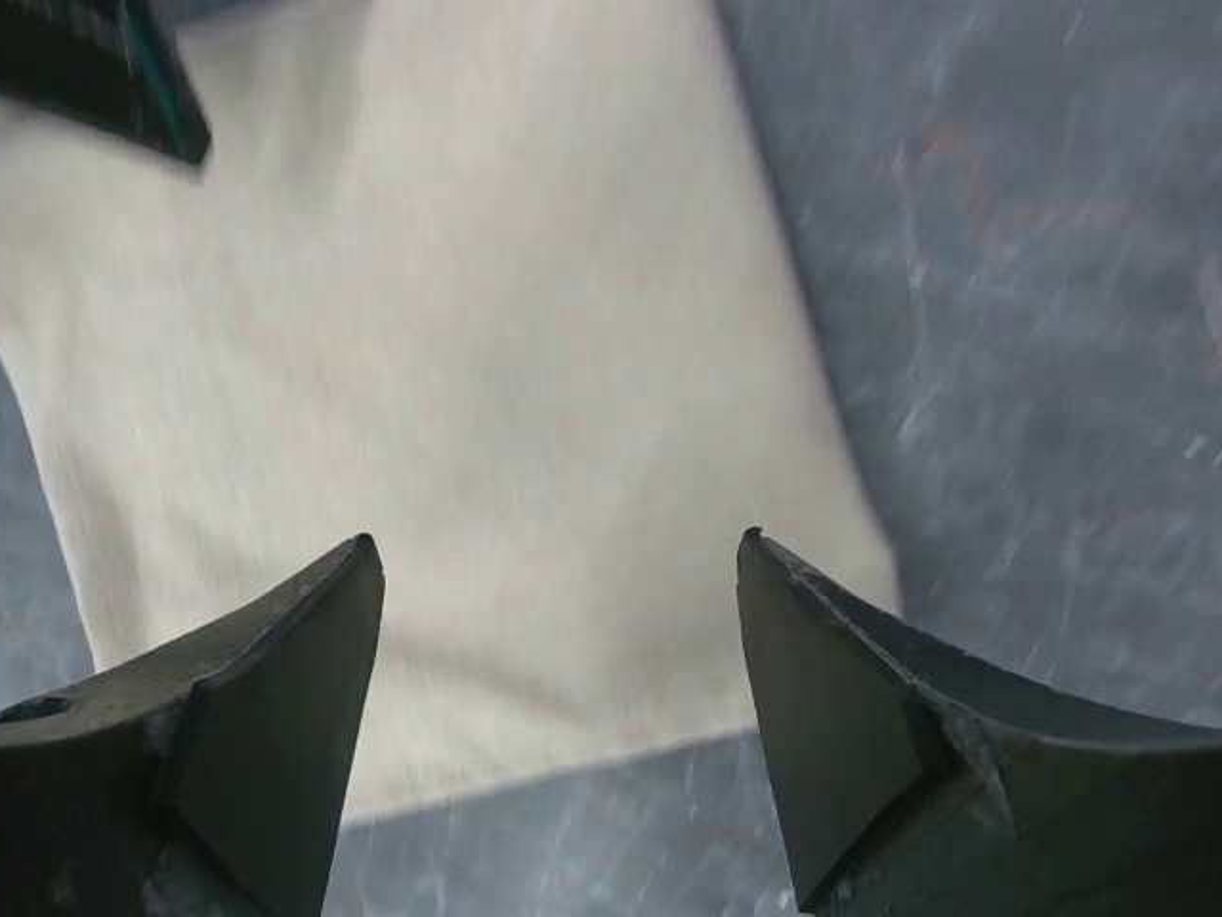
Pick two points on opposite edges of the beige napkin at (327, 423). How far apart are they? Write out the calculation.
Actual size ≈ 24.9 cm
Edge pixels: (55, 512), (792, 272)
Size in the image = √((792 − 55)² + (512 − 272)²) = 775 px
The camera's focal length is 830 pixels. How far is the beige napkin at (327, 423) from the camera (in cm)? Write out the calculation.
Depth = focal length × actual size / size in the image = 830 × 24.9 / 775 = 26.7 cm
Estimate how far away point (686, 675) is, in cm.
24.8
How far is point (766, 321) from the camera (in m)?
0.243
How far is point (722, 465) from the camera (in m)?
0.245
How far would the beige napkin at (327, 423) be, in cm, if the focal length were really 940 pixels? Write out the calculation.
Depth = focal length × actual size / size in the image = 940 × 24.9 / 775 = 30.2 cm
